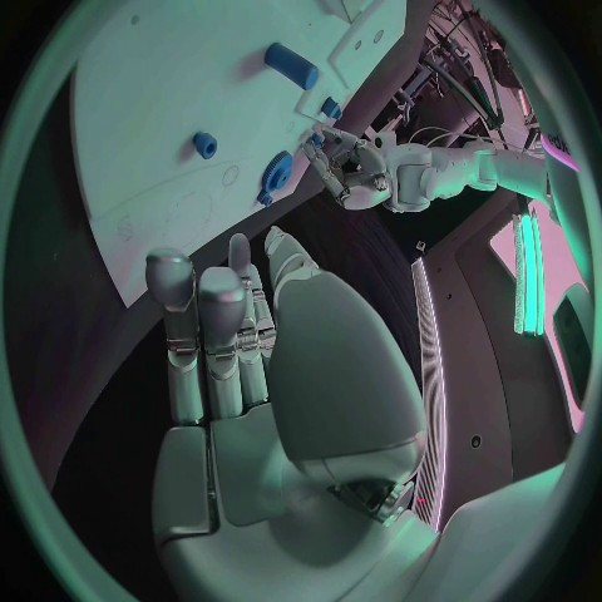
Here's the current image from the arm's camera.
Give an estimate of the distance between pixel (x=290, y=139) and pixel (x=187, y=212). I need it in inches. A rough figure will do. Format: JSON
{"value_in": 7}
Distance of pixel (x=266, y=144) from the lens? I need it in inches. A rough figure will do. Format: JSON
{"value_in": 7}
Estimate the true distance between pixel (x=284, y=153) and pixel (x=233, y=149). I need it in inches. A rough figure will do. Format: JSON
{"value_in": 4}
what is distance of pixel (x=172, y=183) to the camera
I need it in inches. A rough figure will do. Format: JSON
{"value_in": 4}
